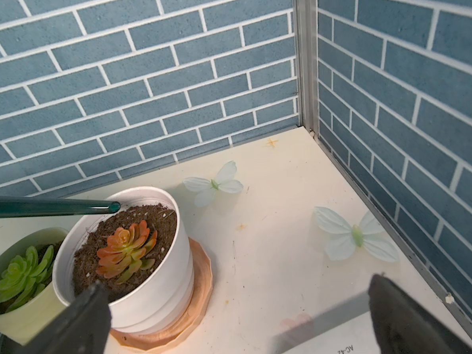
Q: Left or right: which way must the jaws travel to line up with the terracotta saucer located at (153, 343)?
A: Easy: left.
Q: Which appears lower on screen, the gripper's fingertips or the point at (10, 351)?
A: The point at (10, 351) is lower in the frame.
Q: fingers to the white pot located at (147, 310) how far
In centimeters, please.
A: Roughly 20.8 cm.
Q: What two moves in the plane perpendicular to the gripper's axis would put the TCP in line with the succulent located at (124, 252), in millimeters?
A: Go 115 mm left and 136 mm down.
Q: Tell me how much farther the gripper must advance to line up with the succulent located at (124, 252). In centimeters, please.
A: I'd say 13.6 cm.
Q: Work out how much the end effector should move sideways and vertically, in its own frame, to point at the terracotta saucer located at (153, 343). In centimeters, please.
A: You'd move 9.1 cm left and 23.9 cm down.
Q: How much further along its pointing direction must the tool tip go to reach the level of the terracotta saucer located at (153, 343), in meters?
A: 0.110 m along the approach axis.
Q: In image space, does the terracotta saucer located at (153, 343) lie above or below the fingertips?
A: The terracotta saucer located at (153, 343) appears below the fingertips in the picture.
